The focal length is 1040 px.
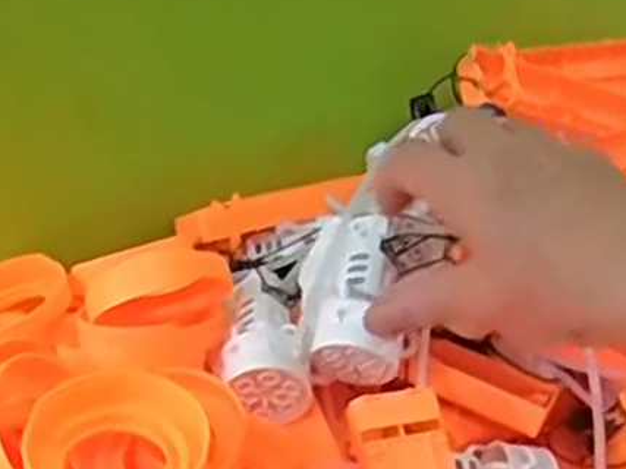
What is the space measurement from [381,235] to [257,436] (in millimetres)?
98

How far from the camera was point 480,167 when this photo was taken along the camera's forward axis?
0.354 metres

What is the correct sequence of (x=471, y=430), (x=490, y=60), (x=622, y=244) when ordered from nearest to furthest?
1. (x=622, y=244)
2. (x=471, y=430)
3. (x=490, y=60)

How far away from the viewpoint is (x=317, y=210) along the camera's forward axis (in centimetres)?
47.9

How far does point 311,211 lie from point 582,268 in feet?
0.585

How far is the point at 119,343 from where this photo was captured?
39.2 centimetres

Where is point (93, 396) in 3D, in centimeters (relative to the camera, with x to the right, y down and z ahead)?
(-7.2, 5.3, 33.9)

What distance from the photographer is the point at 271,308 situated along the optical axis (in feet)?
1.374

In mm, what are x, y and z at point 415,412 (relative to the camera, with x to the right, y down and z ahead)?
(37, 65, 381)

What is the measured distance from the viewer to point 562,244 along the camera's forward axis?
0.328 metres

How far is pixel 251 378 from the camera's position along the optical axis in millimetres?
390

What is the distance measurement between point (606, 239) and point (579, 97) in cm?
19.3

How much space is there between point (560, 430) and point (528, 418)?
0.188 ft

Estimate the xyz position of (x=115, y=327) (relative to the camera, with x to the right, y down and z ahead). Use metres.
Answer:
(-0.075, 0.035, 0.394)

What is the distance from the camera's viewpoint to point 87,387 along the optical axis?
0.339m

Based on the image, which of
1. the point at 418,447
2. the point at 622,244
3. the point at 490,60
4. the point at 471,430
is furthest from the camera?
the point at 490,60

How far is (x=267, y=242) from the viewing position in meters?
0.494

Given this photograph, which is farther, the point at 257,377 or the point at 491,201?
the point at 257,377

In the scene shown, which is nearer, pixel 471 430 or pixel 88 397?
pixel 88 397

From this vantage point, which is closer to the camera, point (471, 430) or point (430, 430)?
point (430, 430)

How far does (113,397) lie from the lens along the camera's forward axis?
341 mm

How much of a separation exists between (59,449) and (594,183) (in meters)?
0.195

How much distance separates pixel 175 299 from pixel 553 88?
0.706 ft
